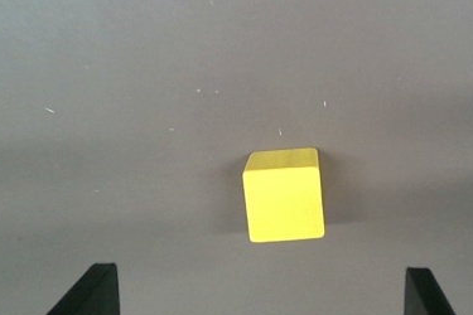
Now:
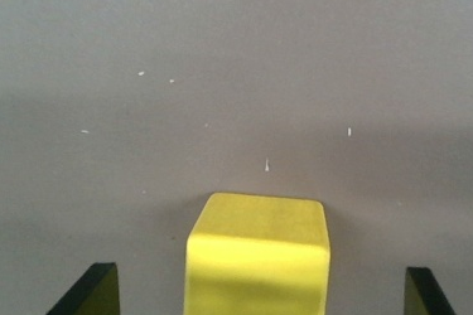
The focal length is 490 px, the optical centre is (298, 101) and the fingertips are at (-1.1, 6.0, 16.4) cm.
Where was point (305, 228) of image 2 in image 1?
[305, 160]
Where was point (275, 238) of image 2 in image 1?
[288, 167]
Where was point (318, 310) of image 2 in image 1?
[318, 201]
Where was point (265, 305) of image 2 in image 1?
[289, 204]
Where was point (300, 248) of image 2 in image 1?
[303, 169]
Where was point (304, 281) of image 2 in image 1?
[308, 187]
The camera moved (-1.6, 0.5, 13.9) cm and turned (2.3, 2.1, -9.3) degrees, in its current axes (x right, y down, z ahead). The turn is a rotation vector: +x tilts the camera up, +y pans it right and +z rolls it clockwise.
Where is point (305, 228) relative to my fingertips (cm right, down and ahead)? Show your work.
Same point in image 1: (305, 160)
Lens distortion: small
Without the rotation = (305, 160) rotated by (-2.3, -2.1, 9.3) degrees = (276, 179)
Parallax in y = 179 − 228 = -49 px
Pixels from centre = 179 − 101 = 78 px
Depth = (focal length × move down − pixels from centre × move ahead) ÷ parallax = (490 × 0.5 − 78 × 13.9) ÷ (-49) = (245 − 1084.2) ÷ (-49) = -839.2 ÷ (-49) = 17.1 cm
Right of the camera = (x − centre x) × depth ÷ focal length = (305 − 298) × 17.1 ÷ 490 = 0.2 cm
Down from the camera = (y − centre y) × depth ÷ focal length = (228 − 101) × 17.1 ÷ 490 = 4.4 cm
From the fingertips = (right, down, depth) − fingertips = (0.2, 4.4, 17.1) − (-1.1, 6.0, 16.4) = (1.3, -1.6, 0.7) cm
Would the fingertips close on that exact spot? maybe
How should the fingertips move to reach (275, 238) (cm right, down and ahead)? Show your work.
Same point in image 1: (288, 167)
Lens distortion: small
Without the rotation = (288, 167) rotated by (-2.3, -2.1, 9.3) degrees = (258, 183)
Parallax in y = 183 − 238 = -55 px
Pixels from centre = 183 − 101 = 82 px
Depth = (focal length × move down − pixels from centre × move ahead) ÷ parallax = (490 × 0.5 − 82 × 13.9) ÷ (-55) = (245 − 1139.8) ÷ (-55) = -894.8 ÷ (-55) = 16.3 cm
Right of the camera = (x − centre x) × depth ÷ focal length = (275 − 298) × 16.3 ÷ 490 = -0.8 cm
Down from the camera = (y − centre y) × depth ÷ focal length = (238 − 101) × 16.3 ÷ 490 = 4.6 cm
From the fingertips = (right, down, depth) − fingertips = (-0.8, 4.6, 16.3) − (-1.1, 6.0, 16.4) = (0.3, -1.4, -0.1) cm
Would the fingertips close on that exact spot? maybe
